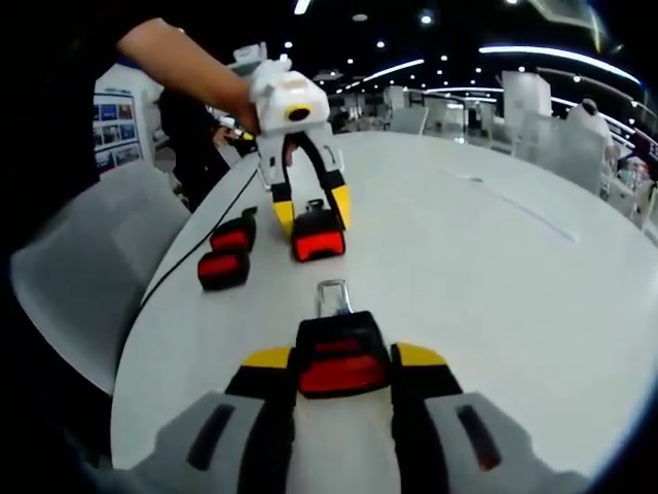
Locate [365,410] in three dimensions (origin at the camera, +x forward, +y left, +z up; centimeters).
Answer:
(9.5, -1.6, -8.6)

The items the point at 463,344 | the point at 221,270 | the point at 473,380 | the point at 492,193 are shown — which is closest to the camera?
the point at 473,380

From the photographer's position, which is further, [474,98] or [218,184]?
[474,98]

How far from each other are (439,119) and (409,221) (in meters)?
6.344

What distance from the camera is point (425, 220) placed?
0.254 metres

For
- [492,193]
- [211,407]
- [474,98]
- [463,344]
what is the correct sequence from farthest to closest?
1. [474,98]
2. [492,193]
3. [463,344]
4. [211,407]

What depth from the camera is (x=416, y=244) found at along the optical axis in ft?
0.708

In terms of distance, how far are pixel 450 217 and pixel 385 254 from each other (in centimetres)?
12.2

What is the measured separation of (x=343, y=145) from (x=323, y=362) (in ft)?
3.231

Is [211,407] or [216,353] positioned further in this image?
[216,353]

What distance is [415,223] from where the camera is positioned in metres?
0.250

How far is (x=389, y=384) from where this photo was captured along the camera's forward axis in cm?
9.4

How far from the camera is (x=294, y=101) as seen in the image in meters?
0.162

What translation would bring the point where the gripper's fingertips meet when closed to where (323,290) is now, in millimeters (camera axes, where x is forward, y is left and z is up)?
(50, 15, 31)

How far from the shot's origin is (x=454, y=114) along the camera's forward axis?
4.433 metres

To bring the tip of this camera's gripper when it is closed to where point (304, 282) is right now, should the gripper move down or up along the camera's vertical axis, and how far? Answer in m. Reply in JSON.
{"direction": "up", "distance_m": 0.035}

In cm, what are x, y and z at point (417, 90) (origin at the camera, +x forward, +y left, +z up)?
(474.8, -240.4, 479.5)

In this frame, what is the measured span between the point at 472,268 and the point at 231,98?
0.326 metres

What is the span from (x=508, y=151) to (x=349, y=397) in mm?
3340

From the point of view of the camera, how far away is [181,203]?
1.344 feet

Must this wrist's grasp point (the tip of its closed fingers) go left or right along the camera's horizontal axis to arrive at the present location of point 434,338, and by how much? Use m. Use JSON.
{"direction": "right", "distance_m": 0.061}

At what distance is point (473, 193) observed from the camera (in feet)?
1.039

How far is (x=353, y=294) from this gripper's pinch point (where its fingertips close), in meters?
0.054

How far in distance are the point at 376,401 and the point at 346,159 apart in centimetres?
64.8

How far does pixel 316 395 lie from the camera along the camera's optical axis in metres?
0.094

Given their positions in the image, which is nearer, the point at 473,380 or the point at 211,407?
the point at 211,407

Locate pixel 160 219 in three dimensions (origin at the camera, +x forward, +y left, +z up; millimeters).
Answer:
(324, 349, 65)
